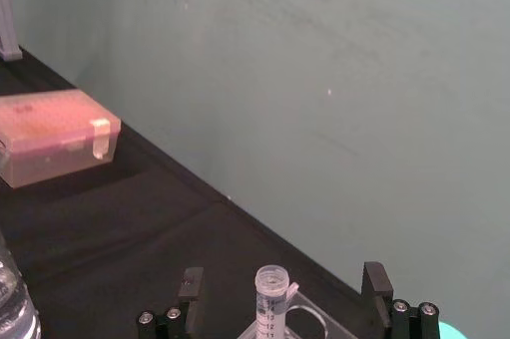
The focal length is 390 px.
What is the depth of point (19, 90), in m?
0.515
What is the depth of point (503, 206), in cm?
62.7
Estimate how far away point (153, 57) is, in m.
0.958
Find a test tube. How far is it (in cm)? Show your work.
Position in the image: (271, 278)
Opposite edges: (256, 312), (285, 312)
Apparent span = 285 - 256 = 29 px
Real span ≈ 1.6 cm
Distance from the camera = focal length · real span / apparent span = 390 · 1.6 / 29 = 21.5 cm
